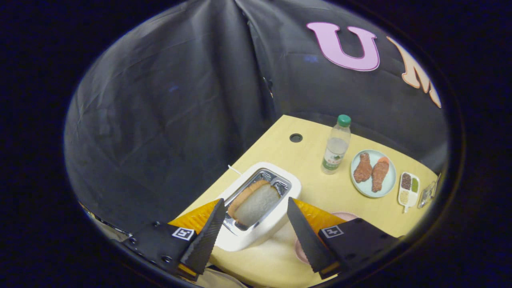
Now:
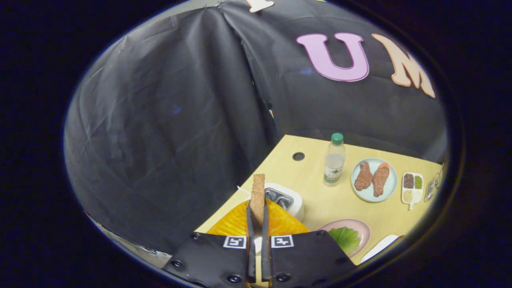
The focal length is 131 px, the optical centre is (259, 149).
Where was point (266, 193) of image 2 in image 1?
[260, 174]
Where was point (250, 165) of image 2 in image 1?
[243, 143]
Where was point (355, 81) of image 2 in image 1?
[364, 71]
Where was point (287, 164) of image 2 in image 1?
[283, 145]
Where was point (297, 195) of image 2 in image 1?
[295, 179]
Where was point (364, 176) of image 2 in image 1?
[364, 167]
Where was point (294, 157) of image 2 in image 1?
[291, 138]
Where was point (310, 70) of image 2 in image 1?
[317, 54]
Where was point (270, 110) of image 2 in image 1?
[270, 88]
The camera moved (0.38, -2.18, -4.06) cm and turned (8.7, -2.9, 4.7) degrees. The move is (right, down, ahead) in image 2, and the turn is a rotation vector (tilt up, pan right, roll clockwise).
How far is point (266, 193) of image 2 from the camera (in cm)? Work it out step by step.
Same point in image 1: (260, 174)
Lens distortion: too large to triangulate
Depth ≈ 29.0 cm
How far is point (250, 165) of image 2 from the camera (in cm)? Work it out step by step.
Same point in image 1: (243, 143)
Lens distortion: small
With the camera's turn undone = (243, 143) rotated by (-8.7, 2.9, -4.7) degrees = (250, 164)
Disparity in y = 164 − 165 = -1 px, too small to triangulate
Depth ≈ 82.1 cm
